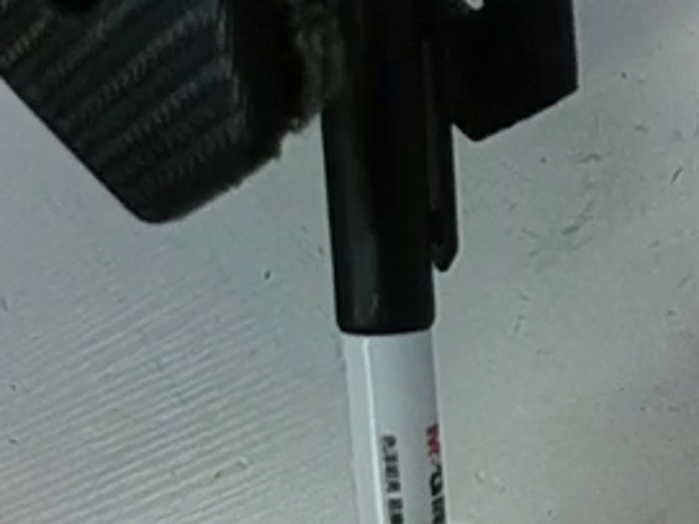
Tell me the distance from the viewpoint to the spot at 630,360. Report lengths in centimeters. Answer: ~26.5 cm.
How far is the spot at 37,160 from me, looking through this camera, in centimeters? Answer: ~31.6 cm.
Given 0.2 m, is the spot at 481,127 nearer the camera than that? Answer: Yes.
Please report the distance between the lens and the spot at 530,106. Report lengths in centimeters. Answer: ~10.5 cm.
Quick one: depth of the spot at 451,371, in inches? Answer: ~10.8 in.
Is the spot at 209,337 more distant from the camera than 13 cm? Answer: Yes.
